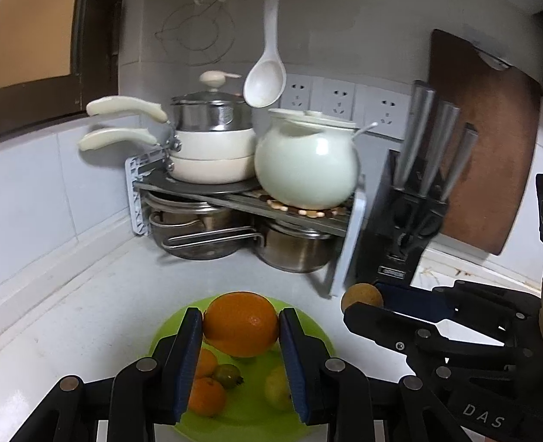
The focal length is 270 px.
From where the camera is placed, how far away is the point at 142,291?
14.32 inches

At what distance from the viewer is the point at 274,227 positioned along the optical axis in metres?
0.425

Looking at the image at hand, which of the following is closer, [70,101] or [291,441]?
[291,441]

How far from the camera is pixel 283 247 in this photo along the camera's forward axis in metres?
0.434

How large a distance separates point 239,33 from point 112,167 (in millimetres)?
347

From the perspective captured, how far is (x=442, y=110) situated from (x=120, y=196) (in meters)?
0.529

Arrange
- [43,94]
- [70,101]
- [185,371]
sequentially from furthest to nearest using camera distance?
[70,101] → [43,94] → [185,371]

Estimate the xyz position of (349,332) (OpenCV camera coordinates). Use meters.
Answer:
(0.114, 0.154, 0.342)

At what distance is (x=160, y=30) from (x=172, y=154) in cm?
26.4

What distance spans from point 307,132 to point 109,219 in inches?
15.10

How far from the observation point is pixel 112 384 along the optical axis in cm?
5.8

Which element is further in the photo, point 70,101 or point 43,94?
point 70,101

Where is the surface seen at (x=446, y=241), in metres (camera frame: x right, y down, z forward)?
(0.389, 0.033, 0.494)

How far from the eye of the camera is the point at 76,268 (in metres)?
0.361

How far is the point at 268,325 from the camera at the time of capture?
0.362 feet

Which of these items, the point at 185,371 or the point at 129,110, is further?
the point at 129,110

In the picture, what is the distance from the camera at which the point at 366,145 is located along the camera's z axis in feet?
1.600

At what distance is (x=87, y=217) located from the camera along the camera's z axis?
0.384 meters

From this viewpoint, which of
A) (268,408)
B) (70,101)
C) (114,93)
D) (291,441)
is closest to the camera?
(291,441)

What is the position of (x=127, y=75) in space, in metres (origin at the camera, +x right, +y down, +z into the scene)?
(-0.274, -0.301, 0.419)

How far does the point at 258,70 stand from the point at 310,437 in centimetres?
51.0

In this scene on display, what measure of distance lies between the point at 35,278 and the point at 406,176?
21.41 inches

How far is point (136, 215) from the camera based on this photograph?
18.42 inches
